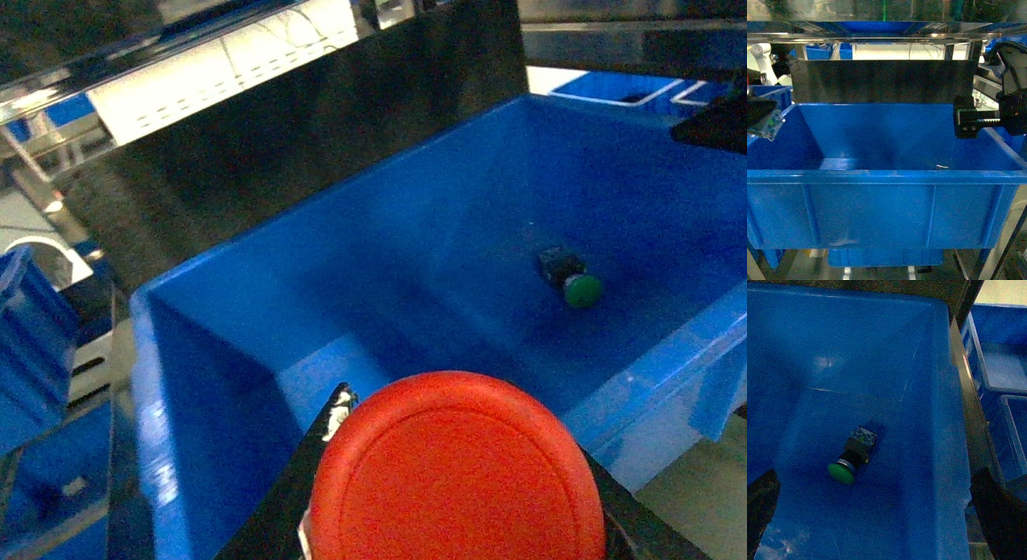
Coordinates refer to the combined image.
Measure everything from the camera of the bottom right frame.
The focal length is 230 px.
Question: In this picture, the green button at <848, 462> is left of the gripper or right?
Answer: Left

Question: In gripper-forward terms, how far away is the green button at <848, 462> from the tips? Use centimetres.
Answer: 15.3 centimetres

